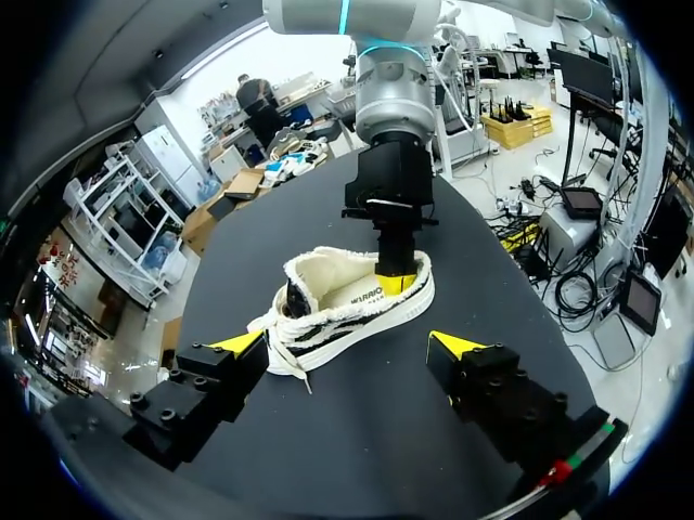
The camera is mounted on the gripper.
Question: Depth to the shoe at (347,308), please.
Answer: Depth: 20.3 centimetres.

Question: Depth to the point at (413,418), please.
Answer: Depth: 18.9 centimetres.

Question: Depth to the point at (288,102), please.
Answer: Depth: 343.0 centimetres.

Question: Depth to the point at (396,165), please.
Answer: Depth: 21.7 centimetres.

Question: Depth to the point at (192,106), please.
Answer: Depth: 313.1 centimetres.

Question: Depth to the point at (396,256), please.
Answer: Depth: 24.5 centimetres.

